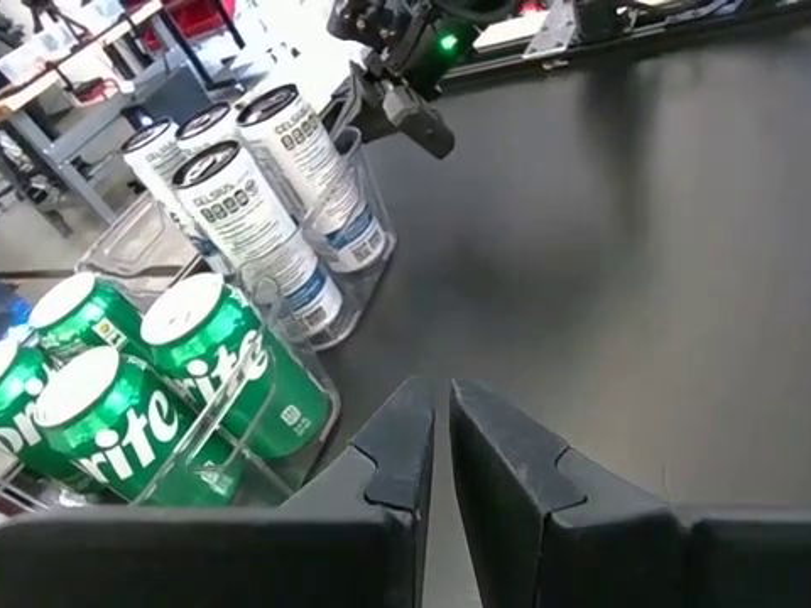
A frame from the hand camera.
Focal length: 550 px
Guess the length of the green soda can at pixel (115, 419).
13.1 centimetres

